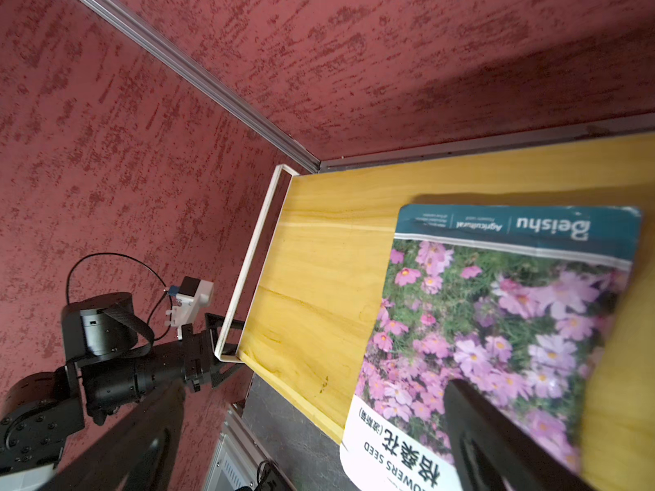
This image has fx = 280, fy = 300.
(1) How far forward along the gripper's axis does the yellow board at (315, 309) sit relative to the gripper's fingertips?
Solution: Something like 12.5 centimetres.
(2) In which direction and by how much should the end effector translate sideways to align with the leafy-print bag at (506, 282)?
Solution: About 9.9 centimetres to the right, I think.
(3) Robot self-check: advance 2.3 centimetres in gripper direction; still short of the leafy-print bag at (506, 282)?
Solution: Yes.
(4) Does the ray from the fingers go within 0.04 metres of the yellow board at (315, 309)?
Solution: No.
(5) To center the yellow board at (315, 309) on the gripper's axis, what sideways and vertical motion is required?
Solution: Move 0.3 centimetres to the right and 6.8 centimetres down.
